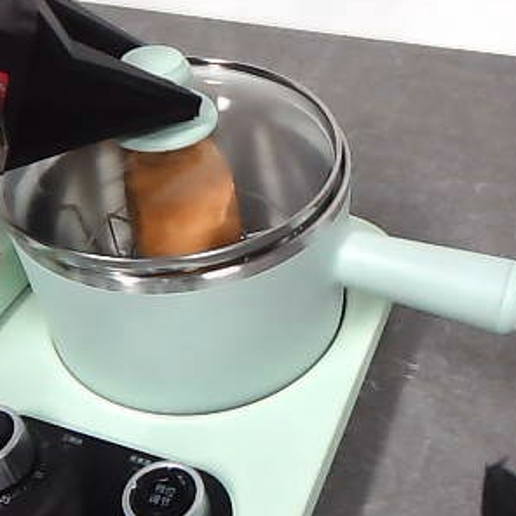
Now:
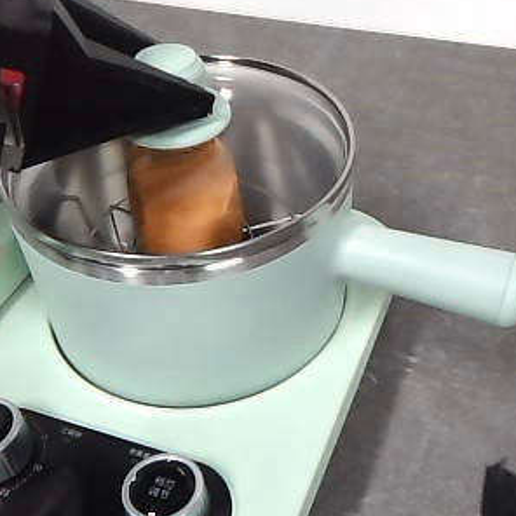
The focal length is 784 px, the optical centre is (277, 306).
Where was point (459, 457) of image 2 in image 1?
[459, 464]
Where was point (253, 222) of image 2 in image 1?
[251, 230]
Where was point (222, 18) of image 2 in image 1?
[223, 26]
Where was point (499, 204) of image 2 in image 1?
[499, 211]
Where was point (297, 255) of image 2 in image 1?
[295, 262]
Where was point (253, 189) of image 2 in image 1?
[252, 197]
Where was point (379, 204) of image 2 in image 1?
[379, 211]
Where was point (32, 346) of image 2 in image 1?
[32, 353]
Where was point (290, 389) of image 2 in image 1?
[290, 396]
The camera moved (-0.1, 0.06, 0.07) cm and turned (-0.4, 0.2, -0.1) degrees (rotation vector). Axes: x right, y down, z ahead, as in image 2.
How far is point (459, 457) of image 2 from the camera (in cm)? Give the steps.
Match in image 1: (459, 464)
Lens distortion: small
Without the rotation = (459, 464) rotated by (0.4, -0.2, 0.1) degrees = (456, 459)
Shift in x = 456 − 459 = -3 px, too small to triangulate
Estimated depth ≈ 40.4 cm
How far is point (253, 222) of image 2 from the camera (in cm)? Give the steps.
Match in image 1: (251, 230)
Lens distortion: small
Without the rotation = (251, 230) rotated by (0.4, -0.2, 0.1) degrees = (248, 224)
Shift in x = 248 − 253 = -5 px, too small to triangulate
Estimated depth ≈ 41.1 cm
